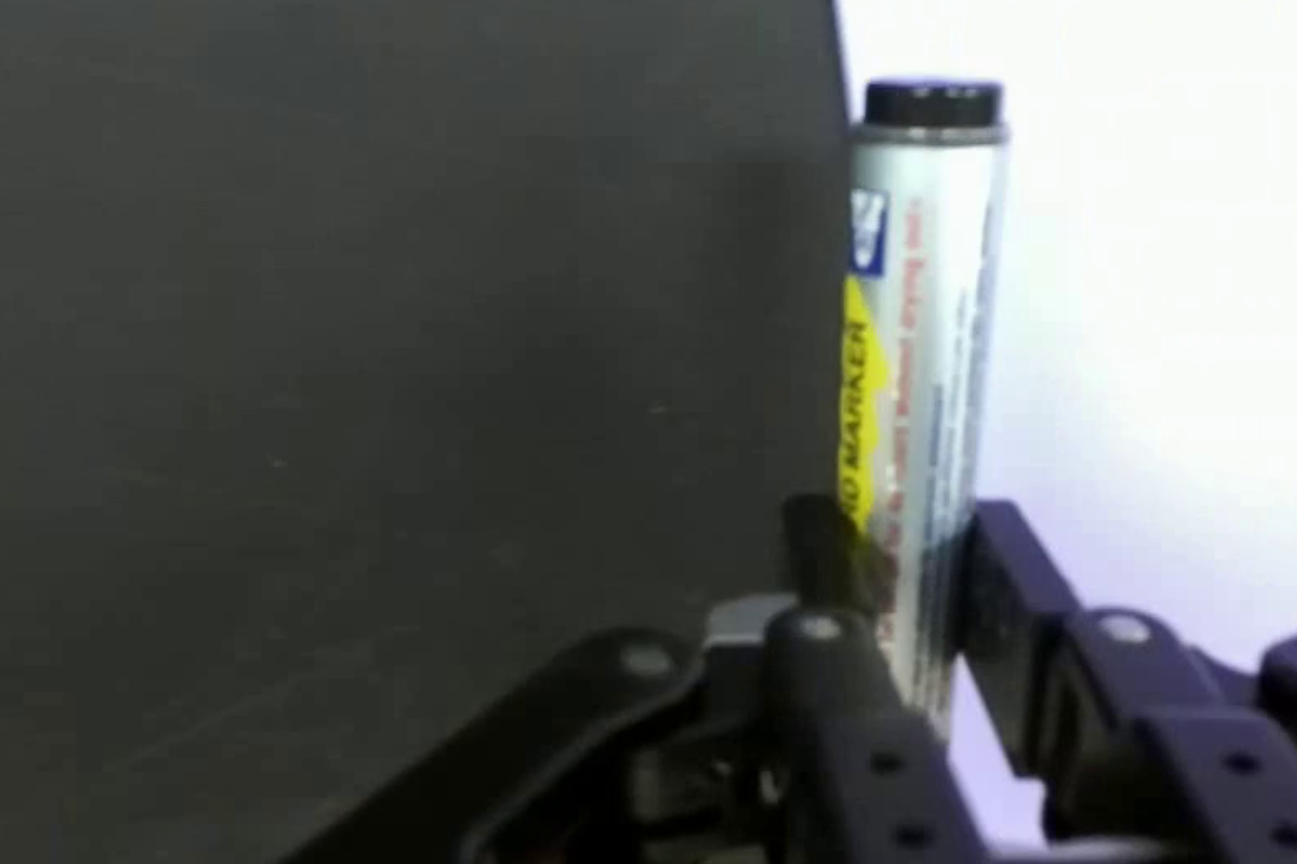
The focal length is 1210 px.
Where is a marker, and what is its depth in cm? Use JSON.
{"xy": [930, 136], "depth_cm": 14.0}
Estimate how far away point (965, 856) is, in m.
0.086
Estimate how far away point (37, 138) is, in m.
0.184
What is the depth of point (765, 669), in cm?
12.2
